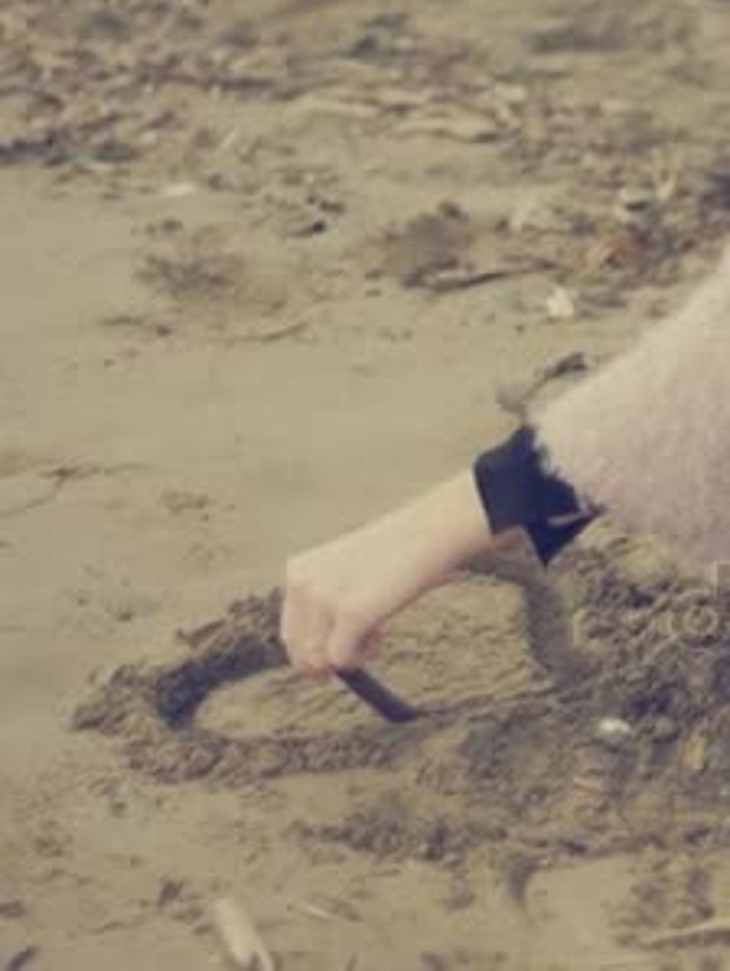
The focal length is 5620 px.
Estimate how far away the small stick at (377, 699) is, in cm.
318.1
